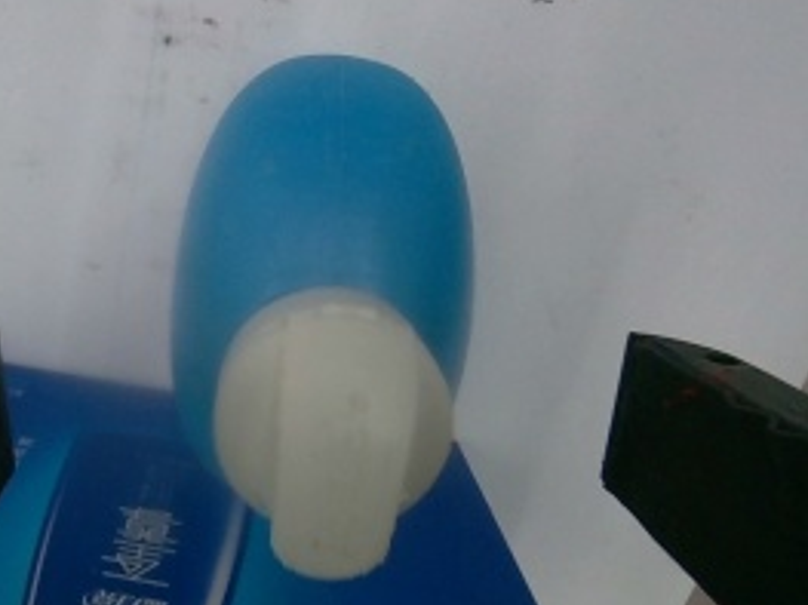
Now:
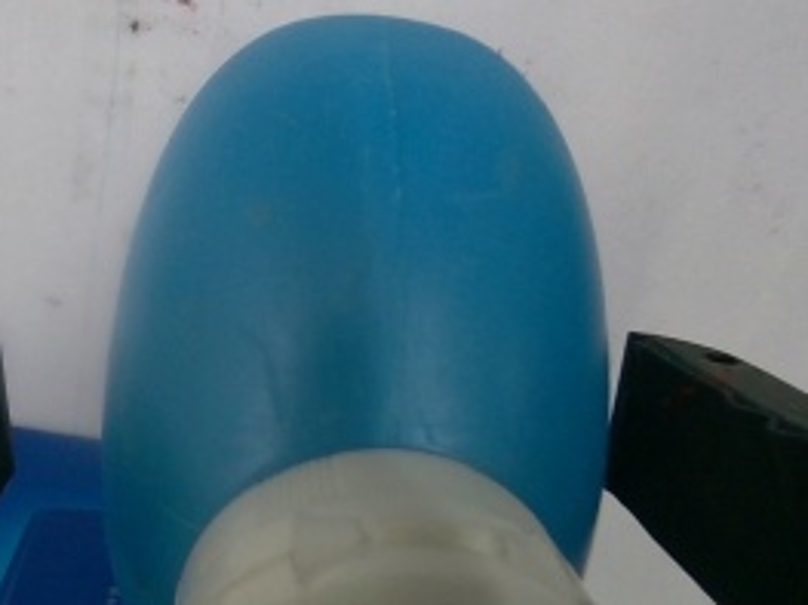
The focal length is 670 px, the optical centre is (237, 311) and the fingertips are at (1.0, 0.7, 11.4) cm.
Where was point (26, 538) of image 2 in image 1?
[73, 453]
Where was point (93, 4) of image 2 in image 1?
[134, 22]
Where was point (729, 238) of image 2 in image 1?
[653, 223]
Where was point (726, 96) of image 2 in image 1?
[648, 106]
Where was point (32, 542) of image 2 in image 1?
[78, 456]
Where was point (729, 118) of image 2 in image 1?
[650, 123]
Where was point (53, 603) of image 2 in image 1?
[98, 497]
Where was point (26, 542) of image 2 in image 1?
[73, 455]
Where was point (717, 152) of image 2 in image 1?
[641, 151]
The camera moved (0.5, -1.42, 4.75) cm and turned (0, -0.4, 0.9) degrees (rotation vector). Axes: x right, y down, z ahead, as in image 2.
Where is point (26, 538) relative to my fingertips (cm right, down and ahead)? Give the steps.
In image 1: (73, 453)
Lens distortion: small
Without the rotation = (73, 453) rotated by (0, 0.4, -0.9) degrees = (80, 455)
Parallax in y = 455 − 538 = -83 px
Pixels from centre = 455 − 311 = 144 px
Depth = (focal length × move down − pixels from centre × move ahead) ÷ parallax = (670 × (-1.42) − 144 × 4.75) ÷ (-83) = (-951.4 − 684) ÷ (-83) = -1635.4 ÷ (-83) = 19.7 cm
Right of the camera = (x − centre x) × depth ÷ focal length = (26 − 237) × 19.7 ÷ 670 = -6.2 cm
Down from the camera = (y − centre y) × depth ÷ focal length = (538 − 311) × 19.7 ÷ 670 = 6.7 cm
Offset = (right, down, depth) − fingertips = (-6.2, 6.7, 19.7) − (1.0, 0.7, 11.4) = (-7.2, 6.0, 8.3) cm
If I closed now, would that point be between the fingertips? no
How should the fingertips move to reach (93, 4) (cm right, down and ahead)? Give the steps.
In image 1: (134, 22)
Lens distortion: small
Without the rotation = (134, 22) rotated by (0, 0.4, -0.9) degrees = (134, 24)
Parallax in x = 134 − 93 = 41 px
Pixels from centre = 134 − 237 = -103 px
Depth = (focal length × move right − pixels from centre × move ahead) ÷ parallax = (670 × 0.5 − (-103) × 4.75) ÷ 41 = (335 − (-489.25)) ÷ 41 = 824.25 ÷ 41 = 20.1 cm
Right of the camera = (x − centre x) × depth ÷ focal length = (93 − 237) × 20.1 ÷ 670 = -4.3 cm
Down from the camera = (y − centre y) × depth ÷ focal length = (4 − 311) × 20.1 ÷ 670 = -9.2 cm
Offset = (right, down, depth) − fingertips = (-4.3, -9.2, 20.1) − (1.0, 0.7, 11.4) = (-5.3, -9.9, 8.7) cm
If I closed now, would that point be between the fingertips? no
